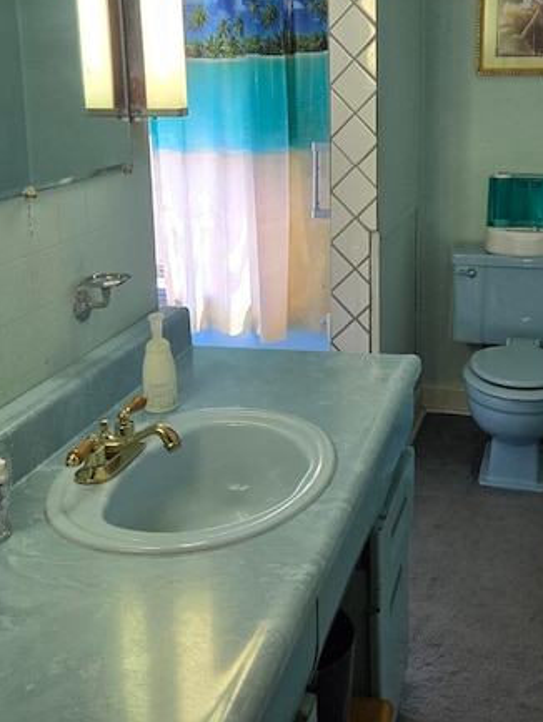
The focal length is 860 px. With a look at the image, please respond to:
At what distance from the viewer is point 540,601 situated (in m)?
2.31

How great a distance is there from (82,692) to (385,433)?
2.25ft

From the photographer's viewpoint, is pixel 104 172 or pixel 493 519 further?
pixel 493 519

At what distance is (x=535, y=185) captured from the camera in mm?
3010

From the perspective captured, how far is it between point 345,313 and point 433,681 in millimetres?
1175

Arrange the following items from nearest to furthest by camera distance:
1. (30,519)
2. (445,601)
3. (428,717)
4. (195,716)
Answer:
(195,716), (30,519), (428,717), (445,601)

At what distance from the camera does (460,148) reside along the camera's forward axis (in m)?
3.11

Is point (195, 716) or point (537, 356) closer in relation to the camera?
point (195, 716)

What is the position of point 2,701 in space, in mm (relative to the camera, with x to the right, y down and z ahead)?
(-266, 337, 966)

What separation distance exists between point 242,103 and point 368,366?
178 centimetres

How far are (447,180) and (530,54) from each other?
0.56 metres

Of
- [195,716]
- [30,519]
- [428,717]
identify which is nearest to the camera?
[195,716]

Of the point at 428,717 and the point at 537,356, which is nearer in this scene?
the point at 428,717

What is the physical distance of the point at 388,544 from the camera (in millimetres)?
1642

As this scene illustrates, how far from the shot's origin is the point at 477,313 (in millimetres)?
3043

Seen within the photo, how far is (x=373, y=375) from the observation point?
170 cm

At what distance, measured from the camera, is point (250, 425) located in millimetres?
1529

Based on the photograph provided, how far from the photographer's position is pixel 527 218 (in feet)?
10.0

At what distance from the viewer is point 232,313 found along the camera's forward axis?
11.4ft

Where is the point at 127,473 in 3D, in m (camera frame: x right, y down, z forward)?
(-0.22, 0.17, 1.40)

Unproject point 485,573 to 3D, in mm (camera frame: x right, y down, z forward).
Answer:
(599, 584, 2441)

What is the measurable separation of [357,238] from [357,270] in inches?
4.2

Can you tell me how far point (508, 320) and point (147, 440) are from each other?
6.20 feet
